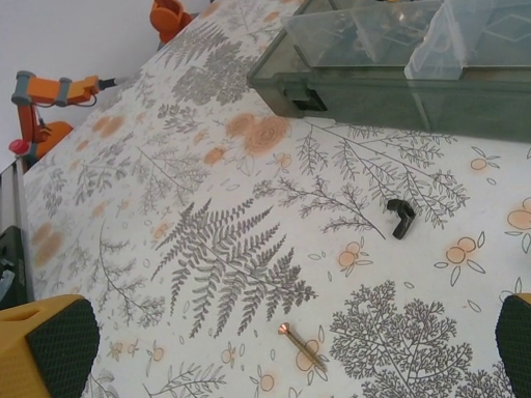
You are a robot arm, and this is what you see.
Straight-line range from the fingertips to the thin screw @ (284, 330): 5.8 inches.
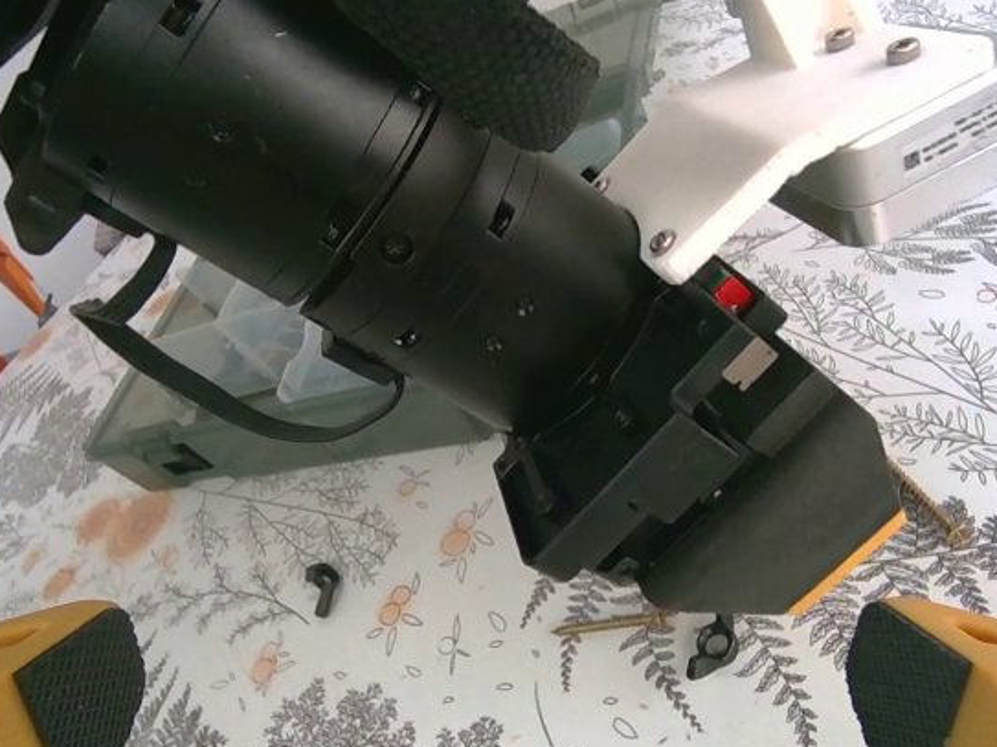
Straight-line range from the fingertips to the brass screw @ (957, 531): 6.8 inches.
